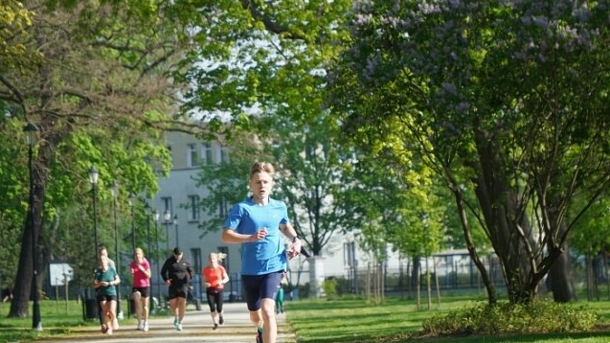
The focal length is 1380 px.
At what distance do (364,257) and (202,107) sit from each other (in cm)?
3839

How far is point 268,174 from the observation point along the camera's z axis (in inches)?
522

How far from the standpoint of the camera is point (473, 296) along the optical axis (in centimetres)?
5644

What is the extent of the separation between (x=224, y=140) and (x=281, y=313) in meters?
9.49

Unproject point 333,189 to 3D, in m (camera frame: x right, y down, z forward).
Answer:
(1.07, 0.66, 51.42)

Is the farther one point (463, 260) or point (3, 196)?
point (463, 260)

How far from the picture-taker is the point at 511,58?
65.7ft

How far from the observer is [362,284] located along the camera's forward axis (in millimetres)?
71997

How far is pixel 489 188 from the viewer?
77.3ft

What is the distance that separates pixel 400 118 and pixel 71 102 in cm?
1605

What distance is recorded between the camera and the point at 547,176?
2199 centimetres

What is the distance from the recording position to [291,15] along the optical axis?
2791cm

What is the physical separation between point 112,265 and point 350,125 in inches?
357

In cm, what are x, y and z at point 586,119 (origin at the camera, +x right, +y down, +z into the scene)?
(437, -81, 2142)

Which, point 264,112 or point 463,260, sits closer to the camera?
point 264,112

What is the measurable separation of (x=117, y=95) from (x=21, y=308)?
406 inches

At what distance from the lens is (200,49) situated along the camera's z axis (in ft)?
104

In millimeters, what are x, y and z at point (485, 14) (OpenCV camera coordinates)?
(2682, -2333, 20548)

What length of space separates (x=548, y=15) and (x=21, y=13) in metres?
11.3

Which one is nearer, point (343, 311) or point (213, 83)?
point (213, 83)

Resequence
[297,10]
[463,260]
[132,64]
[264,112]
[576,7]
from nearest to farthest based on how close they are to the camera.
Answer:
1. [576,7]
2. [297,10]
3. [264,112]
4. [132,64]
5. [463,260]

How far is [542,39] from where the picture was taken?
19.8m

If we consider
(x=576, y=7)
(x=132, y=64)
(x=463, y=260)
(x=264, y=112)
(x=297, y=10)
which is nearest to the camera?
(x=576, y=7)
